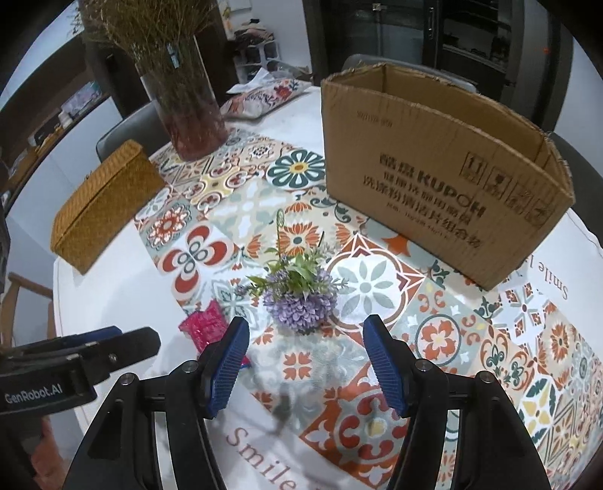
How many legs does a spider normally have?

Eight legs

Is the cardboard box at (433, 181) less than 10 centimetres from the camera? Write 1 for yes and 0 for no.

0

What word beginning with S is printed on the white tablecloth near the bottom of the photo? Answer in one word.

Smile

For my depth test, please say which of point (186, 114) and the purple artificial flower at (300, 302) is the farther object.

point (186, 114)

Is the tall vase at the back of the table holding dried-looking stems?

Yes, it is.

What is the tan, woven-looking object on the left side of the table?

It is a woven basket.

